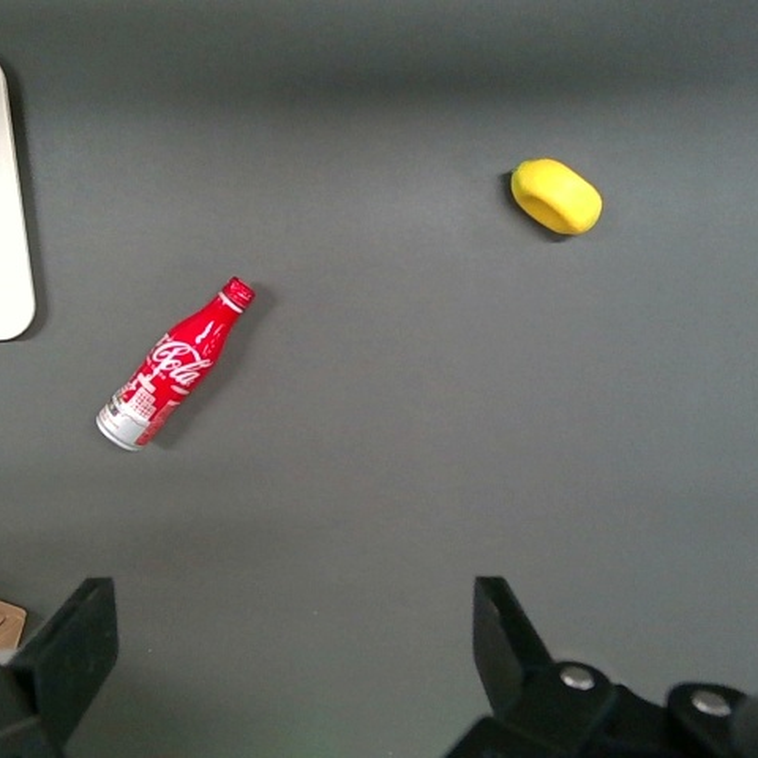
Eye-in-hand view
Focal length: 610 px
- I need the length of the bottle. I need it in mm. Answer in a sentence.
- The overall length of the bottle works out to 187 mm.
- I need the width of the bottle. I need it in mm. Answer in a sentence.
- To fit around the bottle, the fingers should spread 51 mm.
